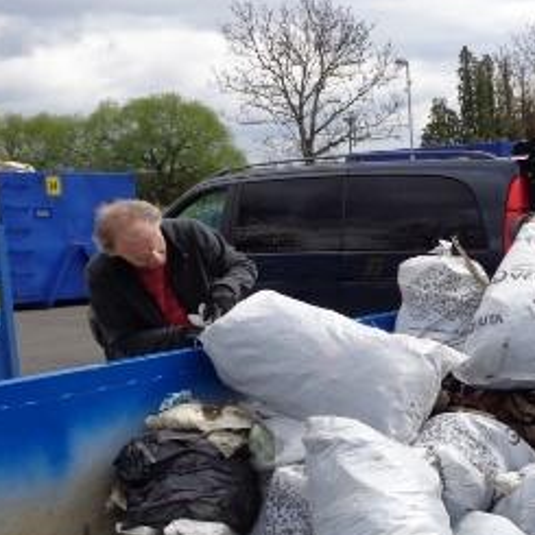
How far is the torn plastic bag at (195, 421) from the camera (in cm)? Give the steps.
Endpoints: (150, 416), (248, 445)
True size ≈ 27.5 cm
Size in pixels = √((248 − 150)² + (445 − 416)²) = 102 px
Focal length ≈ 1020 px
Depth = focal length × true size ÷ size in pixels = 1020 × 27.5 ÷ 102 = 275.0 cm
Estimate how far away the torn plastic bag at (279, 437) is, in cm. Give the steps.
Endpoints: (264, 407), (264, 471)
True size ≈ 17.4 cm
Size in pixels = 471 − 407 = 64 px
Depth = focal length × true size ÷ size in pixels = 1020 × 17.4 ÷ 64 = 277.3 cm
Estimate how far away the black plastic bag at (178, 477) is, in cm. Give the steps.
Endpoints: (113, 478), (261, 490)
True size ≈ 37.8 cm
Size in pixels = √((261 − 113)² + (490 − 478)²) = 148 px
Depth = focal length × true size ÷ size in pixels = 1020 × 37.8 ÷ 148 = 260.5 cm
